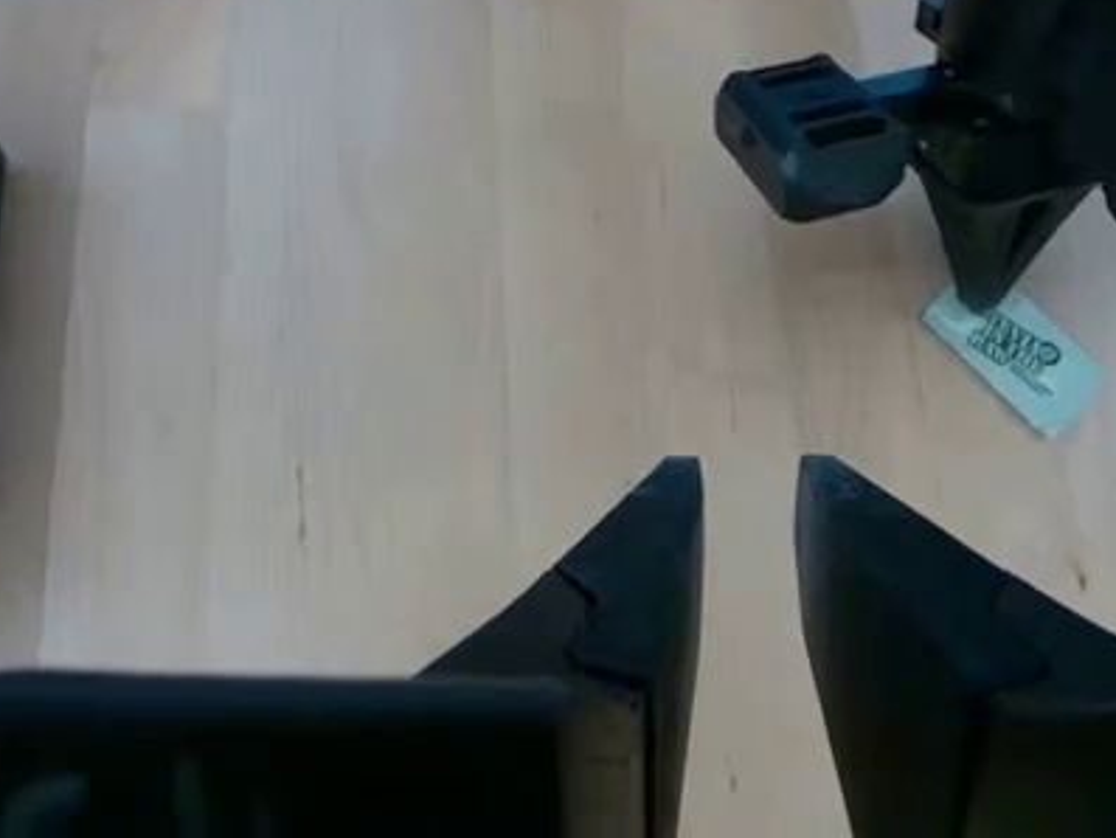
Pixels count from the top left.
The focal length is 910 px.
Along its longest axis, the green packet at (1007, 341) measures 5.0 centimeters.
